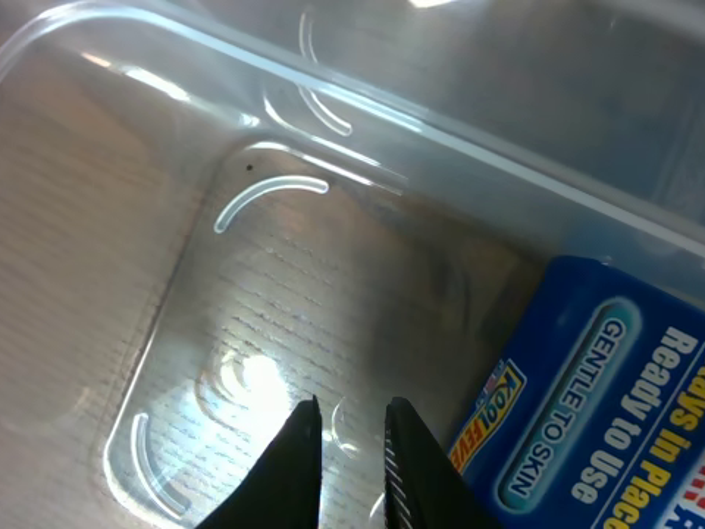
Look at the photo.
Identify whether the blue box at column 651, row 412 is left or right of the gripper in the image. right
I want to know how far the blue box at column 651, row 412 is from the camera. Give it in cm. 11
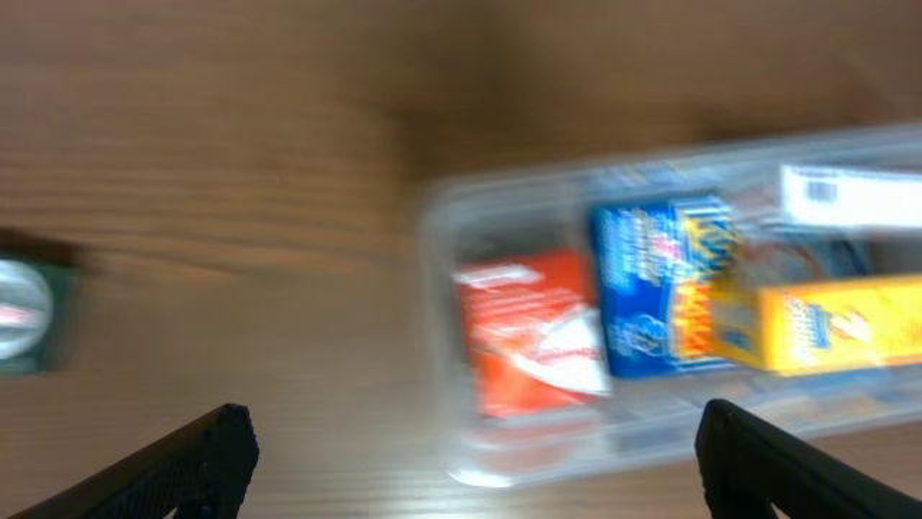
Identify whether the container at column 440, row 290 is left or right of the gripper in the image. left
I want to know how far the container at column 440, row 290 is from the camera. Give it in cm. 30
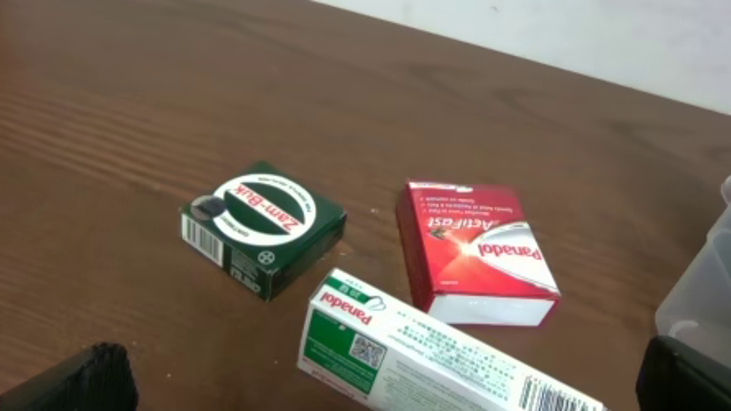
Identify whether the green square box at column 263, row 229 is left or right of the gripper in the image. left
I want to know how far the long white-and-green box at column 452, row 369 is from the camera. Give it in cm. 21
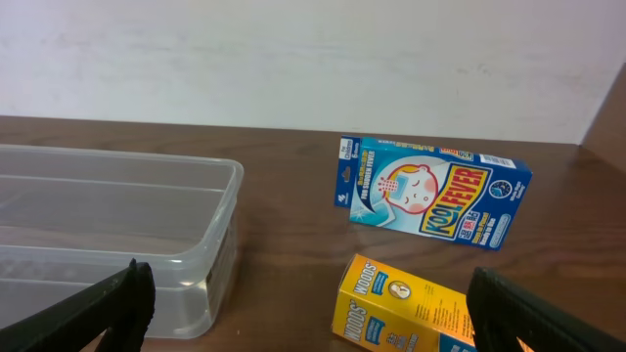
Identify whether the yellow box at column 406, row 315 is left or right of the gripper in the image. right
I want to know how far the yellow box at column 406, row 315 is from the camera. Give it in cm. 21
